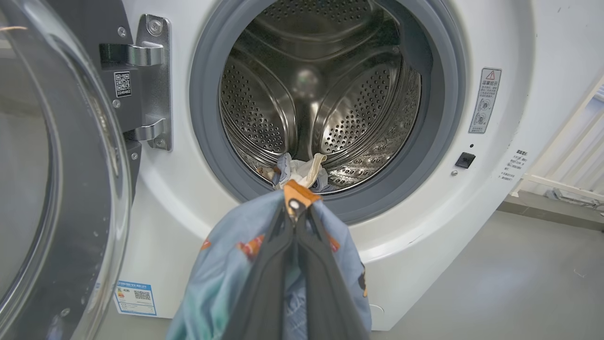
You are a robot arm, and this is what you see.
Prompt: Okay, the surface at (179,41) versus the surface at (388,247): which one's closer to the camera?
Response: the surface at (179,41)

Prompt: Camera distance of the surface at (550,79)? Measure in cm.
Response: 25.0 centimeters

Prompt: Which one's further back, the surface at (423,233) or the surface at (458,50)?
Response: the surface at (423,233)

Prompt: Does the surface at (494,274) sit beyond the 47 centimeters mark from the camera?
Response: yes

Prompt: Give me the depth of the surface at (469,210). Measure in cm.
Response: 33.7 centimeters

